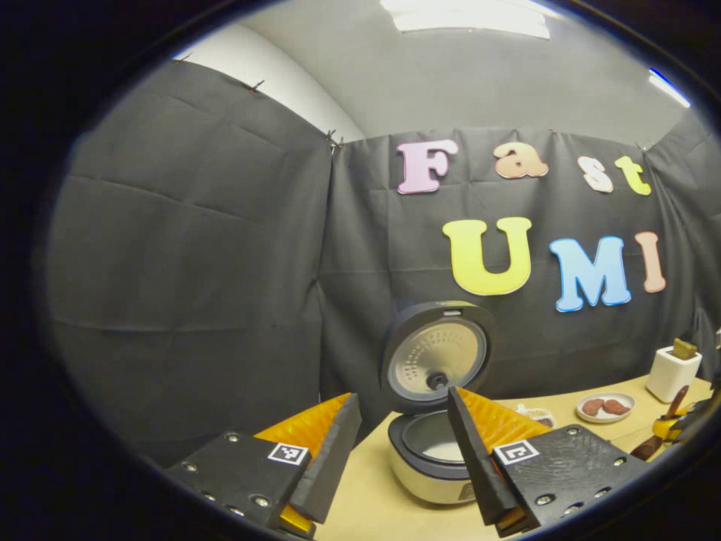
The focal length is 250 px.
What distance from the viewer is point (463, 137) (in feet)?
3.335

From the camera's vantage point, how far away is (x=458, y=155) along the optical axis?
99.3 cm

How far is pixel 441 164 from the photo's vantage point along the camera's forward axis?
3.308 ft

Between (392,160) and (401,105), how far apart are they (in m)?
2.176

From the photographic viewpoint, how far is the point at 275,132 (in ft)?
3.037

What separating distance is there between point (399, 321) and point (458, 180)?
2.874 feet

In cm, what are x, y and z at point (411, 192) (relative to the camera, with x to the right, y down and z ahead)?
(22.5, -40.7, 102.7)

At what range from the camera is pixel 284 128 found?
38.58 inches

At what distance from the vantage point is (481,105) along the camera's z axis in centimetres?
194.7

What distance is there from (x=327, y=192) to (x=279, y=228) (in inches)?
16.42

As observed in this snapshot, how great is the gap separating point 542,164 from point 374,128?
2933 mm

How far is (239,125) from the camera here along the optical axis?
29.20 inches

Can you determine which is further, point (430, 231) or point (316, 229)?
point (316, 229)

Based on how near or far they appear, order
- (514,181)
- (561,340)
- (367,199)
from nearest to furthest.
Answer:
(561,340)
(514,181)
(367,199)

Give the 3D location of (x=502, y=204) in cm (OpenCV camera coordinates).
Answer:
(58.1, -32.1, 84.2)

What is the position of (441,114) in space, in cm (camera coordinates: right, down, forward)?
(93.1, -230.7, 234.7)

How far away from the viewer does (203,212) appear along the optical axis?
63.4 centimetres

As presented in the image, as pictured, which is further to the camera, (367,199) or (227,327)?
(367,199)

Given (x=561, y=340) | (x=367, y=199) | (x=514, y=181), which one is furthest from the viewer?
(x=367, y=199)

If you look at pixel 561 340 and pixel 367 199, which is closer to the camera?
pixel 561 340

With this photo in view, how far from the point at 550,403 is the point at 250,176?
1406 mm

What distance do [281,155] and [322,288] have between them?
72.5cm

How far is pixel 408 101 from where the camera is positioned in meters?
2.268
